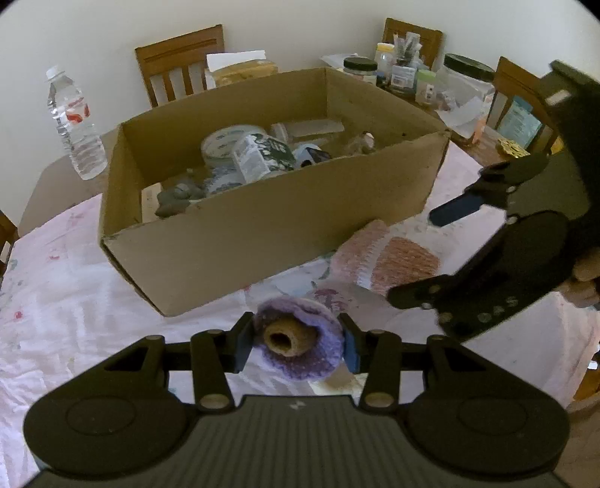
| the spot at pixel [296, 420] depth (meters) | 0.051 |
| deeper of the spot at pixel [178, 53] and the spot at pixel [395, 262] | spot at pixel [178, 53] |
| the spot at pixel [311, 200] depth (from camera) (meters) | 0.190 |
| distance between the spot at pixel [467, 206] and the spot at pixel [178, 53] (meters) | 1.228 |
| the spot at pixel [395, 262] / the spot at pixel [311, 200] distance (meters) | 0.078 |
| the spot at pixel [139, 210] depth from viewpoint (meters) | 0.249 |
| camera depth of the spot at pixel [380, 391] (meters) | 0.064 |
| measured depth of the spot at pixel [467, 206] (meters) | 0.203 |
